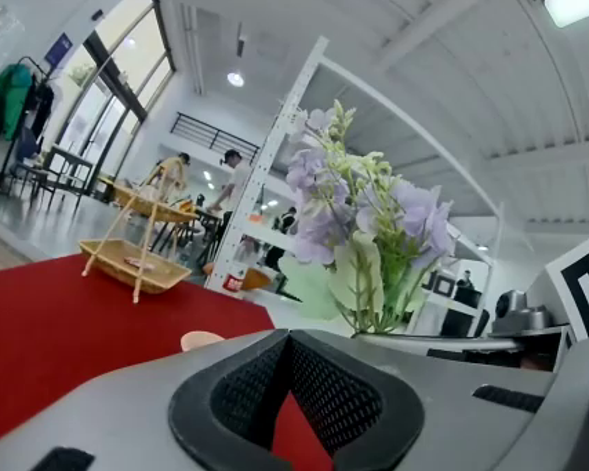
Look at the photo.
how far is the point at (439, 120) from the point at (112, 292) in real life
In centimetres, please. 264.7 centimetres.
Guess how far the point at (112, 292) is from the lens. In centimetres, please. 35.0 centimetres.
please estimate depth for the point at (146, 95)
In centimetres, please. 409.1 centimetres.
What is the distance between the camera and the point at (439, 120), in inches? 67.9 inches.
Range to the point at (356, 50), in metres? 1.389 metres.
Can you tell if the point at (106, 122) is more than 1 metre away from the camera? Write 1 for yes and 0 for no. 1
